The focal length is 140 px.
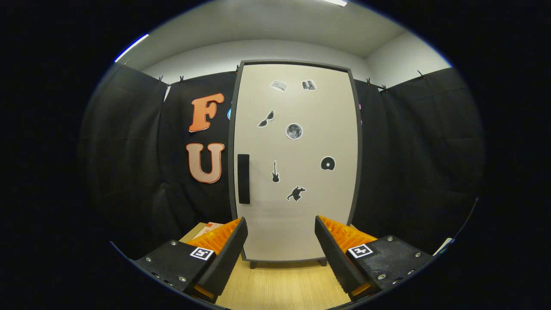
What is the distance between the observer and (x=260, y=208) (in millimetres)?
330

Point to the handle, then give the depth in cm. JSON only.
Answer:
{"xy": [243, 178], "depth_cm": 31.1}

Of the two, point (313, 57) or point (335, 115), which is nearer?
point (335, 115)

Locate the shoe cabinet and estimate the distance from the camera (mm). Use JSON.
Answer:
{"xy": [297, 224], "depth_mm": 335}

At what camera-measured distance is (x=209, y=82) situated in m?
0.802

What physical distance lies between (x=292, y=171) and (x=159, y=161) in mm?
1065

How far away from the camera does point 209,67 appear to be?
873 millimetres

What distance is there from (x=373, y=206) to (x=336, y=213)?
94.3cm

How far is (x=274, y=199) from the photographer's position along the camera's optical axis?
331mm

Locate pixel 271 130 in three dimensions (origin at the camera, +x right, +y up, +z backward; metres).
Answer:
(-0.018, 0.081, -0.325)

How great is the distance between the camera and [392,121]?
796 mm

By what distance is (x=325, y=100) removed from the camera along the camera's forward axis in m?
0.322

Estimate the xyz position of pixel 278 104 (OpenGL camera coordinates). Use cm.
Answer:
(-0.3, 15.8, -32.1)

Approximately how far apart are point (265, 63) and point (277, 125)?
227 millimetres

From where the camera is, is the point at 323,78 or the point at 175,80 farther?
the point at 175,80

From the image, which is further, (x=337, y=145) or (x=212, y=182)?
(x=212, y=182)

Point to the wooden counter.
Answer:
[284, 289]

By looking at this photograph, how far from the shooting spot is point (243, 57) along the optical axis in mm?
897

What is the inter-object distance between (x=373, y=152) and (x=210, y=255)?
1177 millimetres

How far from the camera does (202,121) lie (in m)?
0.825
